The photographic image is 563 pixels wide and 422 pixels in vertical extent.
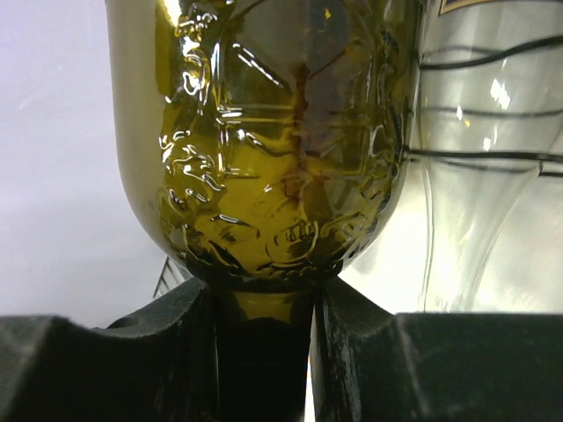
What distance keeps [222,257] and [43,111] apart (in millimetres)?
341

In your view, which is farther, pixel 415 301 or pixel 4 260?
pixel 4 260

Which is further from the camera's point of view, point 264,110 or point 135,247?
point 135,247

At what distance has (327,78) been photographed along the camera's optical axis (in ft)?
0.208

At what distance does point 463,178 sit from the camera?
0.773 ft

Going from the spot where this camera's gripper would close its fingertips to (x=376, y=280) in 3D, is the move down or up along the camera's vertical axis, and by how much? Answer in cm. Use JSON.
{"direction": "down", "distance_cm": 3.8}

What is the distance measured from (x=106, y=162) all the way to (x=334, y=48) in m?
0.390

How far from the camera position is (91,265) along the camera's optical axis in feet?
1.491

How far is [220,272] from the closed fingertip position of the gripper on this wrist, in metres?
0.066

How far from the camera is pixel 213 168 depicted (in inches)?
2.84

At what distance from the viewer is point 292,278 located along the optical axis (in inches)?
3.31

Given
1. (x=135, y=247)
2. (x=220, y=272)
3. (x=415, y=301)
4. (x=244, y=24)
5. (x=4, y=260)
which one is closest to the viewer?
(x=244, y=24)

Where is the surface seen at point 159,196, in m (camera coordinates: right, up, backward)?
(-0.029, 0.004, -0.079)

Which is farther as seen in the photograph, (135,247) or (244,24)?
(135,247)

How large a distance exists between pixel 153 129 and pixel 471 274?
0.238 metres

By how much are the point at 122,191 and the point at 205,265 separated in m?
0.382

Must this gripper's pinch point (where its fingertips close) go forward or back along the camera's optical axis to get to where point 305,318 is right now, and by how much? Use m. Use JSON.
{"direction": "back", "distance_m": 0.050}

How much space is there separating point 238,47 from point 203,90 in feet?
0.036

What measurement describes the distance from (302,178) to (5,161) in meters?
0.377

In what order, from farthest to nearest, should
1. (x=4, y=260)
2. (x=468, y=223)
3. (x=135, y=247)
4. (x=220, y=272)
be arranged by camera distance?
(x=135, y=247) → (x=4, y=260) → (x=468, y=223) → (x=220, y=272)

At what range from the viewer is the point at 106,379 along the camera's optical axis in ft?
0.160

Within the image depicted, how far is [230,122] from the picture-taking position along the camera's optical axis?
6.8cm

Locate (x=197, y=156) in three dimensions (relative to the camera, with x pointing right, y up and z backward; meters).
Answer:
(-0.018, 0.012, -0.072)

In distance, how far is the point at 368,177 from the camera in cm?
7.7

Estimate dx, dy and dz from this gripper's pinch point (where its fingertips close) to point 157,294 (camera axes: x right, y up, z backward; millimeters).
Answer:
(-200, -115, -415)

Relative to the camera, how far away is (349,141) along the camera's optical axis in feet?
0.233

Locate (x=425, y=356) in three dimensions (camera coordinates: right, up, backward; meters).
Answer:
(0.014, -0.014, -0.034)
